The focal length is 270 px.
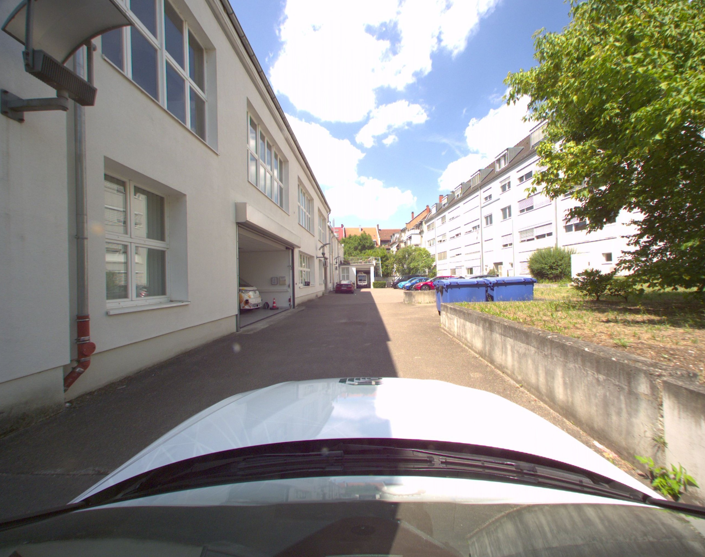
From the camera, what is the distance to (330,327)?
325 inches

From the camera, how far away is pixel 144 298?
5121mm

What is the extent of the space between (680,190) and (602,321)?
277 centimetres

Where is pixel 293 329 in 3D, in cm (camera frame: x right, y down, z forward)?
(-176, 152, 804)

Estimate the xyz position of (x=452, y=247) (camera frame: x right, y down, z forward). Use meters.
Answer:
(16.09, -4.93, 42.31)

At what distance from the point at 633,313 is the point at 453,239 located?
40.1 meters

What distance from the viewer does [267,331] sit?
7763mm

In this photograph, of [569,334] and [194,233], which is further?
[194,233]

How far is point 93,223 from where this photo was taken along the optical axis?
3790mm

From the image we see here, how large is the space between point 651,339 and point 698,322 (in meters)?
1.62

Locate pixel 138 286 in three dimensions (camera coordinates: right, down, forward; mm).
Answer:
(-4093, 145, 5168)

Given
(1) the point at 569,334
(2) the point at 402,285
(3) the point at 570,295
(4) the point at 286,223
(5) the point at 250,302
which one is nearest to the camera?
(1) the point at 569,334

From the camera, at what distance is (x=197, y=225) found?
6.10m

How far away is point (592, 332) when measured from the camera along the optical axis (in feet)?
9.76

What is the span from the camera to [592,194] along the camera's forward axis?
4.87 metres

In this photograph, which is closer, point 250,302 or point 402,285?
point 250,302

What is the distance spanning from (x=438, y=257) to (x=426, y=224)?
8.98 m

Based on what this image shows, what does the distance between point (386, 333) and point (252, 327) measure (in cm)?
445

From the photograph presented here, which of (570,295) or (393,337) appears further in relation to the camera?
(570,295)

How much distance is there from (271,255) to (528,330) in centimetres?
1282

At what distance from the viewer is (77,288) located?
140 inches

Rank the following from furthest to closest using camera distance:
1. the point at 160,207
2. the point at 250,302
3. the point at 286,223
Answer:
1. the point at 286,223
2. the point at 250,302
3. the point at 160,207

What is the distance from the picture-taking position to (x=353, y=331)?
746cm
